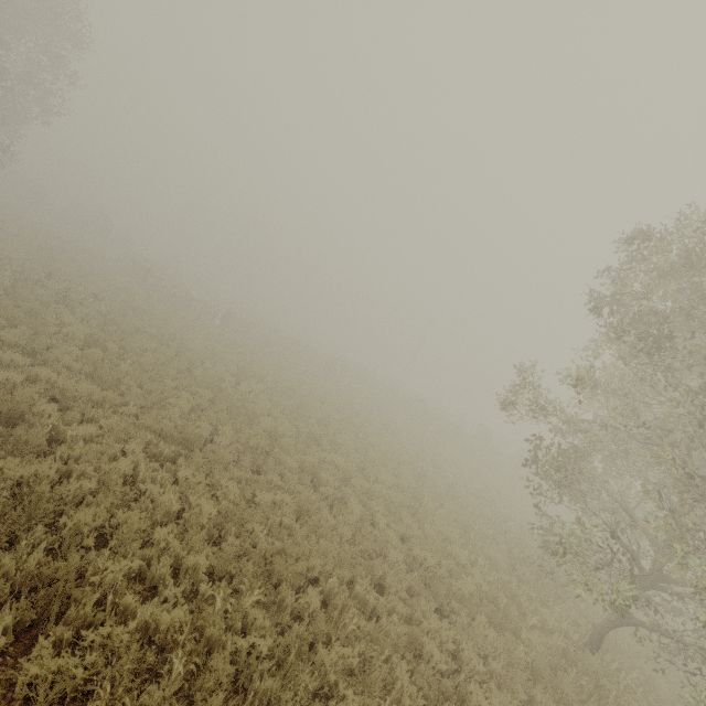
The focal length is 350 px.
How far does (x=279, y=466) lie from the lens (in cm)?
1094

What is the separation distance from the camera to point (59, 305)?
1387 centimetres

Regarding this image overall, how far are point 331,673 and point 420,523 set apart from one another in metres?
7.92

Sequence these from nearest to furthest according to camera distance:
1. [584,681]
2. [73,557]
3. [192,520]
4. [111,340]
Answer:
[73,557] < [192,520] < [584,681] < [111,340]

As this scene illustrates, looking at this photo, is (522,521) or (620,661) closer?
(620,661)

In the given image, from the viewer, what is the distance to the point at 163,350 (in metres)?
15.0

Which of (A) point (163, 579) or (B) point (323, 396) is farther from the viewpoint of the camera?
(B) point (323, 396)

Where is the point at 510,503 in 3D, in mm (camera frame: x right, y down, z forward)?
(8746, 8378, 19641)

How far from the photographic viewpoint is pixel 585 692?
725 centimetres

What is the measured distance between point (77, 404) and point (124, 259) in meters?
30.7

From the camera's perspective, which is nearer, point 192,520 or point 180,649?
point 180,649

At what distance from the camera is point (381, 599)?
7250 mm

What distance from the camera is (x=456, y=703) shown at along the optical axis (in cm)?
615

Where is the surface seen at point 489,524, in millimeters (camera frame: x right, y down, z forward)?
(5491, 6913, 14227)

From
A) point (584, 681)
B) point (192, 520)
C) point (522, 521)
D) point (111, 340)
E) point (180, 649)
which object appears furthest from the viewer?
point (522, 521)

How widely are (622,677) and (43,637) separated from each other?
11.8m

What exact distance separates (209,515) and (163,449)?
2537 millimetres

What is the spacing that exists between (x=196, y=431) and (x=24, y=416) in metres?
3.49

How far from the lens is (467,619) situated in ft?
24.5

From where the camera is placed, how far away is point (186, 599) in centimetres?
554
